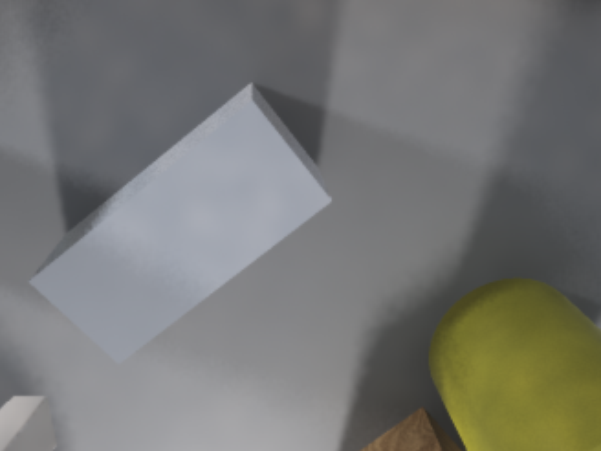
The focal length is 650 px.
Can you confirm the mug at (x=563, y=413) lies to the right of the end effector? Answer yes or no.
Yes.
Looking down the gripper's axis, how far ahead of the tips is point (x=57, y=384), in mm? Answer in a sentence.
Moving straight along its axis, the tool tip reaches the level of point (x=57, y=384) after 134mm.
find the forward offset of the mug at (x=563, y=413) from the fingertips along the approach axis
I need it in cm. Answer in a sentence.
Along the tool axis, the mug at (x=563, y=413) sits beyond the tool tip by 6.8cm.
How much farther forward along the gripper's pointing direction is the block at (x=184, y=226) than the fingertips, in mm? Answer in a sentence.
Looking down the gripper's axis, the fingertips are behind the block at (x=184, y=226) by 96mm.
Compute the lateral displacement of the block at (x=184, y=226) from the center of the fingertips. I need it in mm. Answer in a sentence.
The left/right gap between the gripper fingers and the block at (x=184, y=226) measures 47mm to the left.
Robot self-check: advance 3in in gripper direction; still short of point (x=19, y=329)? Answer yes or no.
Yes.
